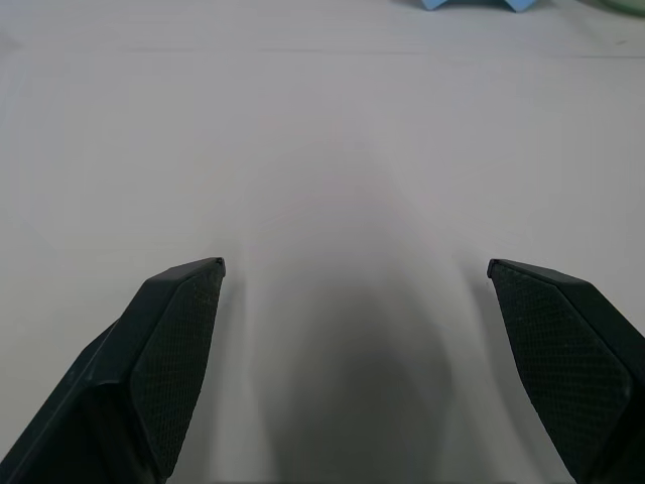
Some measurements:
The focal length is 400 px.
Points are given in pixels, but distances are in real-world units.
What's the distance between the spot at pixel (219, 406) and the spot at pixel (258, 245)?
It comes to 54 mm.
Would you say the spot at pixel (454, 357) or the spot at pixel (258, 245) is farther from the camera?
The spot at pixel (258, 245) is further.
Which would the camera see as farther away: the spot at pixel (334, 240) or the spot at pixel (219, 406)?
The spot at pixel (334, 240) is the more distant one.
